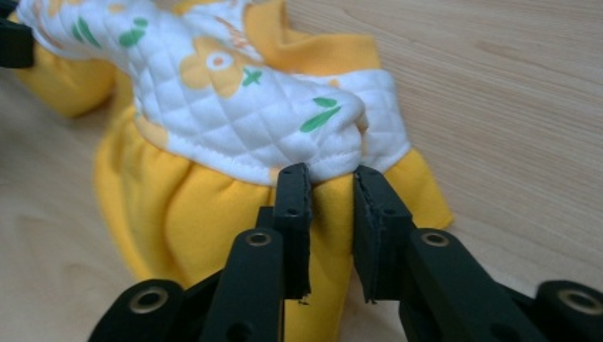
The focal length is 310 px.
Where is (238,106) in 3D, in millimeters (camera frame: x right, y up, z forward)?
(-20, 21, 100)

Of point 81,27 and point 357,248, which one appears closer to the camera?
point 357,248

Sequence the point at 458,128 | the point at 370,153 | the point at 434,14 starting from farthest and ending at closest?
the point at 434,14, the point at 458,128, the point at 370,153

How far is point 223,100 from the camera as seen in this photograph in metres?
0.101

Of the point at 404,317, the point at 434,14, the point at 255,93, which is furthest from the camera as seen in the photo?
the point at 434,14

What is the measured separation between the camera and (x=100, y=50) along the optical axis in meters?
0.147

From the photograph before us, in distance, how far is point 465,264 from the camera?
0.198 feet

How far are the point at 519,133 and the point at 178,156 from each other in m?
0.156

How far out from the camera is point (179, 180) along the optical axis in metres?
0.109

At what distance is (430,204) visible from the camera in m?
0.118

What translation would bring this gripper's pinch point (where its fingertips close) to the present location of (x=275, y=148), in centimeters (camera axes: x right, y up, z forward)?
(-1.7, 1.4, -1.2)

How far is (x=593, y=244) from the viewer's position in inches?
4.71

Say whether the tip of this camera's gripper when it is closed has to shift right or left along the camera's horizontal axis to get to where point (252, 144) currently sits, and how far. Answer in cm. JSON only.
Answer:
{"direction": "left", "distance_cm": 2.5}

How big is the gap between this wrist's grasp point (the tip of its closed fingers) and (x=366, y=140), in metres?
0.027

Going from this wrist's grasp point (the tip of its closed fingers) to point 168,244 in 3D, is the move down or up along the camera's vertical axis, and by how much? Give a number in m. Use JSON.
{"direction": "down", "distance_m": 0.021}

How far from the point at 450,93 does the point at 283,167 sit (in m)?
0.119

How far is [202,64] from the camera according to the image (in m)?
0.108

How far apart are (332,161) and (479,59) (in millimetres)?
140

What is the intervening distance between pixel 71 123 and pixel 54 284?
0.428 feet

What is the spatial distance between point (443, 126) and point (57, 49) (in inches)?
8.52

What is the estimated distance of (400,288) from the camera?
0.074 meters

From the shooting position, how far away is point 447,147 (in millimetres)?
155

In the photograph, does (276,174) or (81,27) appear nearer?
(276,174)

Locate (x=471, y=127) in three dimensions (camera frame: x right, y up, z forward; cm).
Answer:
(8.7, 2.2, 15.7)

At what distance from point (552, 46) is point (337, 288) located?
183 mm

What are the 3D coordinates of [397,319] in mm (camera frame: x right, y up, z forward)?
(38, -59, 123)

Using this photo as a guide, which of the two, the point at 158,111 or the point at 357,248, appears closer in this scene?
the point at 357,248
